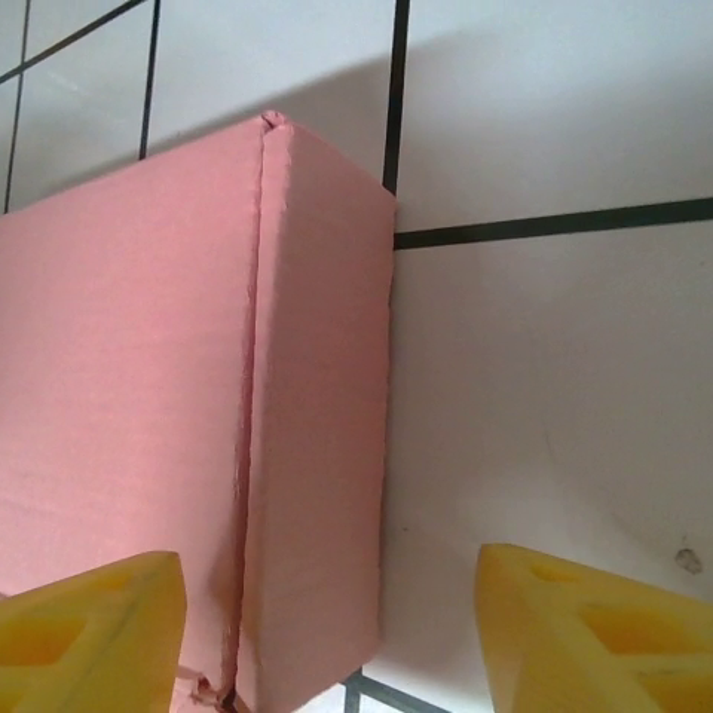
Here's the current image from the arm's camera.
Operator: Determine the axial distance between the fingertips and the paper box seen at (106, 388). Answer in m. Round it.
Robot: Looks like 0.04 m.
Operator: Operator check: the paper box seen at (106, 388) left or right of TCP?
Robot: Left!
